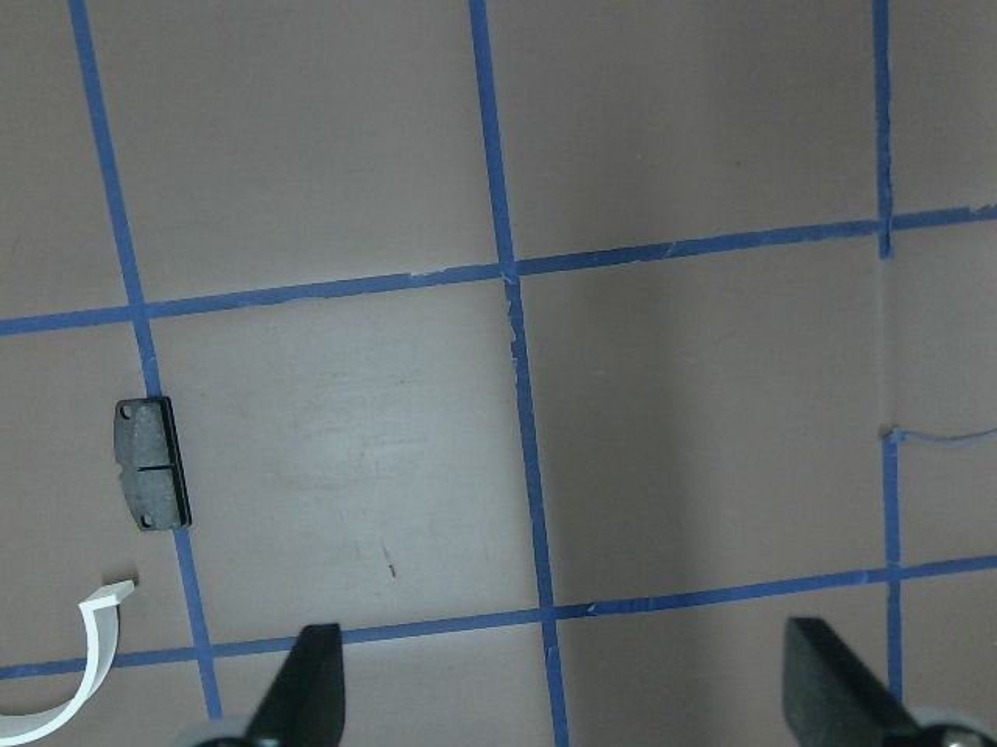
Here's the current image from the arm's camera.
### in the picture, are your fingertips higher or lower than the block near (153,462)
lower

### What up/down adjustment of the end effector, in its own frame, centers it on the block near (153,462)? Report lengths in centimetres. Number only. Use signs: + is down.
3.4

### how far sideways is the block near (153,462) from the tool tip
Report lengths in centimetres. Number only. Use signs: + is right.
-24.3

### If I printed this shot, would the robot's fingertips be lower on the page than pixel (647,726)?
no

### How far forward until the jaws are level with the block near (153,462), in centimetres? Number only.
30.7

